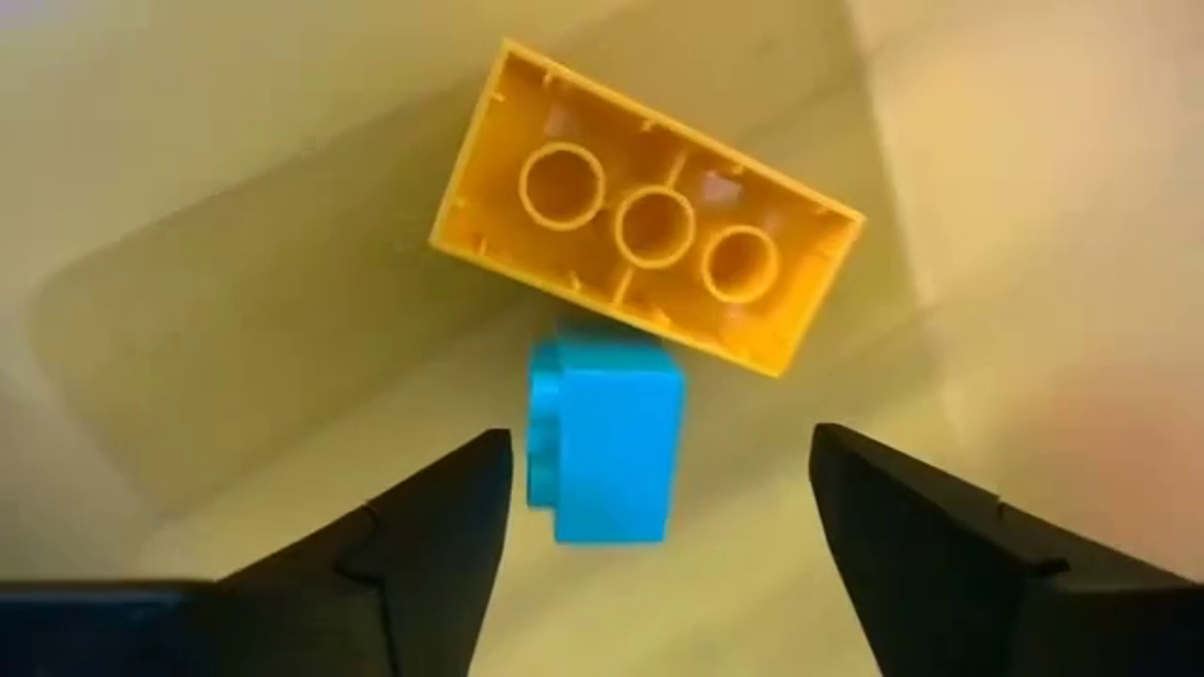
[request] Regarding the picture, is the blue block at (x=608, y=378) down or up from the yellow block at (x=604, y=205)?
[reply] down
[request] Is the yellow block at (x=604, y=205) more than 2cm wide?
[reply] yes
